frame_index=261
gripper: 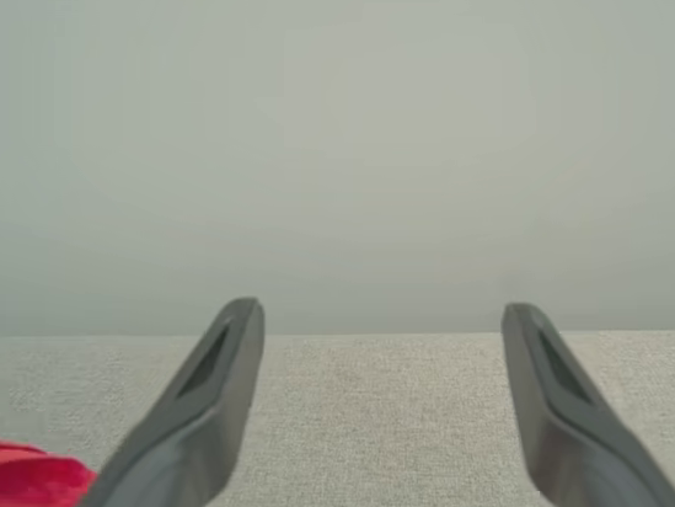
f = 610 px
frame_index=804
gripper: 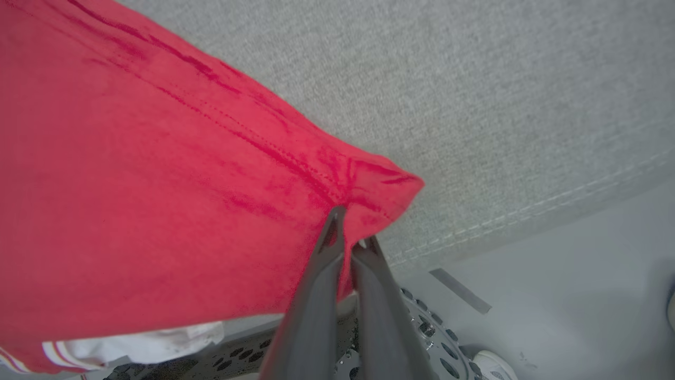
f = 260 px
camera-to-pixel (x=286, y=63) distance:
124mm
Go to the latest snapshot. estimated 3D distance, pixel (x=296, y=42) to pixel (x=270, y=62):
16mm
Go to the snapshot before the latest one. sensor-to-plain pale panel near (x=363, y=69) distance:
576mm
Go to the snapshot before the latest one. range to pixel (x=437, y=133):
595mm
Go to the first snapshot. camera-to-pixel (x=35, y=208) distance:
705mm
